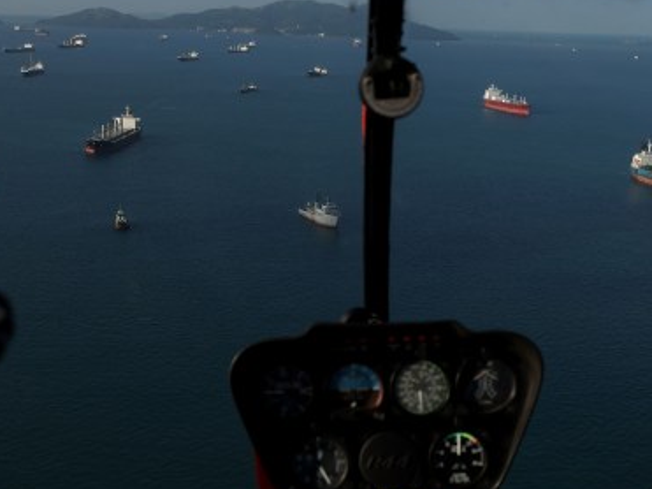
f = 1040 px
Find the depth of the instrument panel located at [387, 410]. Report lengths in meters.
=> 1.262 meters.
